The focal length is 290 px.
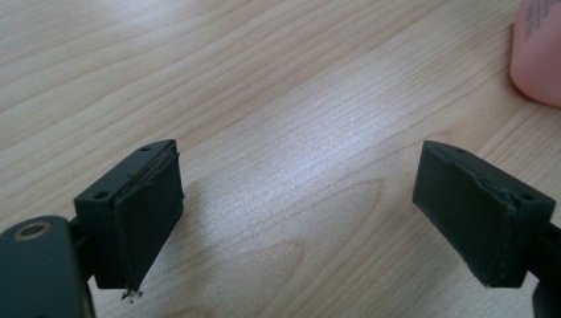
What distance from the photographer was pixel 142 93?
12.7 centimetres

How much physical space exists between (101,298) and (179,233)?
0.030m

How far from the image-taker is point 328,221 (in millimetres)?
105

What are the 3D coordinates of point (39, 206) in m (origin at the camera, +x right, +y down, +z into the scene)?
(-0.089, 0.017, 0.105)

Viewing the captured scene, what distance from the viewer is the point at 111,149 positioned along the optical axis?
0.378 feet

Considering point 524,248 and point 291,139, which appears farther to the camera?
point 291,139

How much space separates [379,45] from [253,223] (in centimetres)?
10.8

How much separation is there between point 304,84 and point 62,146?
0.344ft

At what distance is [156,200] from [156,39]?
99mm

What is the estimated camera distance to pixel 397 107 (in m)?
0.128

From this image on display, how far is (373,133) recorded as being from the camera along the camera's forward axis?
0.122m

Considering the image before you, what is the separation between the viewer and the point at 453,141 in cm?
12.2

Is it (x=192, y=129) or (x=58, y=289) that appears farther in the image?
(x=192, y=129)

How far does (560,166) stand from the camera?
0.118 meters

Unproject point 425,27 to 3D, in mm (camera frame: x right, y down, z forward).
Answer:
(77, -70, 151)

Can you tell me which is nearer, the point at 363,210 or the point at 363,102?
the point at 363,210

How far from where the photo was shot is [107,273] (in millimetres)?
65

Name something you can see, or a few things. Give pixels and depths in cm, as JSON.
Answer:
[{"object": "pink bottle", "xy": [539, 53], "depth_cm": 11.7}]
